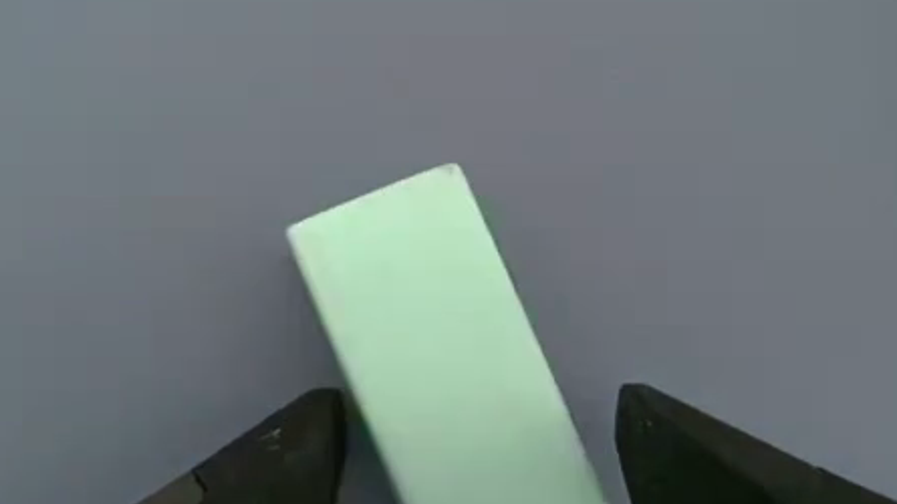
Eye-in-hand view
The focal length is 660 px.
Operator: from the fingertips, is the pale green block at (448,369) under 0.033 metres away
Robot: yep
